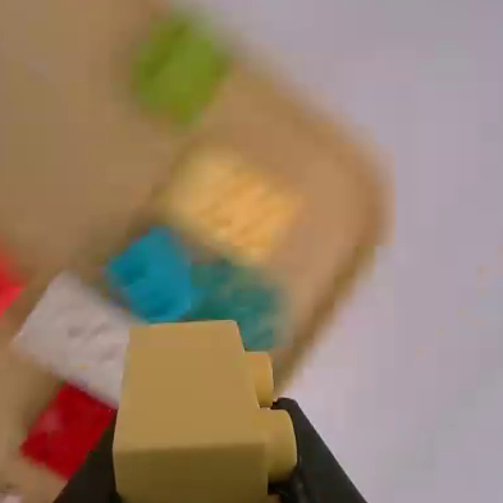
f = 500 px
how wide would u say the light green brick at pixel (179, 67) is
roughly 36 mm
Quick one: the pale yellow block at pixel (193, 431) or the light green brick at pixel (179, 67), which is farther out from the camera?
the light green brick
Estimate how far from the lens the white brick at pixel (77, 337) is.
roughly 189 mm
